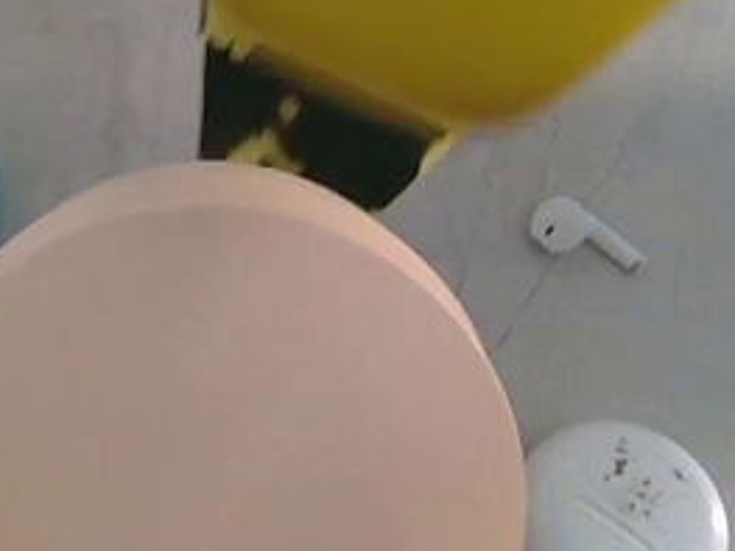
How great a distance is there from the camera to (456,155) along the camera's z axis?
353 mm

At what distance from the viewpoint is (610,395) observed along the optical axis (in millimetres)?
315

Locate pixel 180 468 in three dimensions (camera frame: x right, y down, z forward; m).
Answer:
(-0.011, 0.011, 0.063)

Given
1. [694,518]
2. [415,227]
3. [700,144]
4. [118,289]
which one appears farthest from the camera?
[700,144]

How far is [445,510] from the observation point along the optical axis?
0.224 feet

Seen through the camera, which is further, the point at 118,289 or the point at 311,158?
the point at 311,158

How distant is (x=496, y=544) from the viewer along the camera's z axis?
0.070 m

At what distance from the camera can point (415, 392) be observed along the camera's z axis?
66mm

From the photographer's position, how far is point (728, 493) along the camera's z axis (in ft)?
0.997

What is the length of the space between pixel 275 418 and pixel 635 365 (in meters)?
0.269

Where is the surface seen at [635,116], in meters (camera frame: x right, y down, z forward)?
(0.084, -0.051, 0.367)

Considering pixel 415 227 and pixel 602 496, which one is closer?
pixel 602 496

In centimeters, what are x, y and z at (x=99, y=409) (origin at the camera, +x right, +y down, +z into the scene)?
(-1.5, 0.8, 6.2)

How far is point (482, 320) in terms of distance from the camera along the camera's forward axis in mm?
323

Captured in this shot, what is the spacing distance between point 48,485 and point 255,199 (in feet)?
0.068

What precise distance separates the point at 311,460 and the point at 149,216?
17 millimetres

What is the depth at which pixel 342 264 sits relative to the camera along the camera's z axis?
65 millimetres

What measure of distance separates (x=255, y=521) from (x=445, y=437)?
1.2 centimetres

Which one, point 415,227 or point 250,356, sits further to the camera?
point 415,227

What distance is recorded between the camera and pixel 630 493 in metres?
0.282

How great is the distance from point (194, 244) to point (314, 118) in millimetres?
53

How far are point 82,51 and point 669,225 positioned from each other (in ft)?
0.640

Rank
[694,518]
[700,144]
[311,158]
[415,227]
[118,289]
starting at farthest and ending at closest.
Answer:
[700,144]
[415,227]
[694,518]
[311,158]
[118,289]
